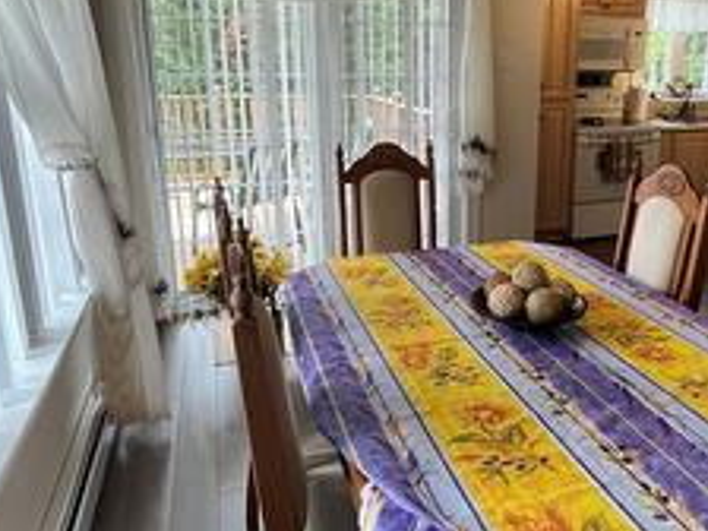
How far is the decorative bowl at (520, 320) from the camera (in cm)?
168.4
